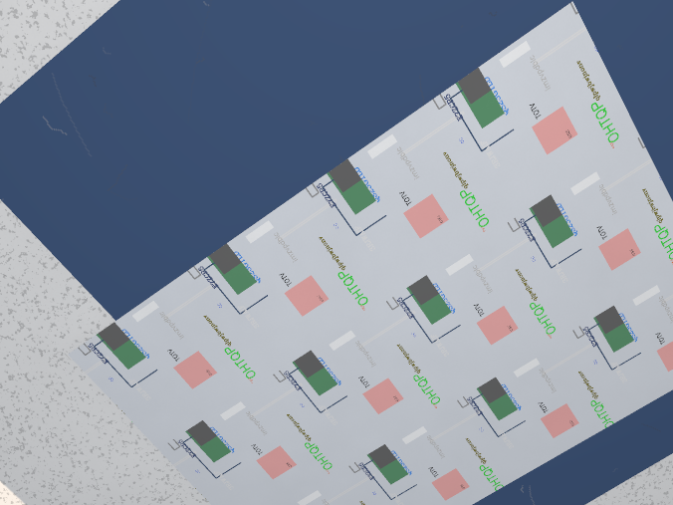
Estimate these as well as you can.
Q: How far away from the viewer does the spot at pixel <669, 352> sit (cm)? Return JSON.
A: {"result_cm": 30.3}
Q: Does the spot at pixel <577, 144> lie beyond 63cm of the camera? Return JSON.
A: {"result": false}
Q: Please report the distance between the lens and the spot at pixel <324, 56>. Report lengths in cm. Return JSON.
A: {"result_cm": 25.0}
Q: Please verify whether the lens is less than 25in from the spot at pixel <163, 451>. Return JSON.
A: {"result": true}
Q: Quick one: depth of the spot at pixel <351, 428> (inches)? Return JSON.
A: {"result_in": 12.1}
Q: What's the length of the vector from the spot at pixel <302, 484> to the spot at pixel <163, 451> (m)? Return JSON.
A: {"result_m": 0.080}
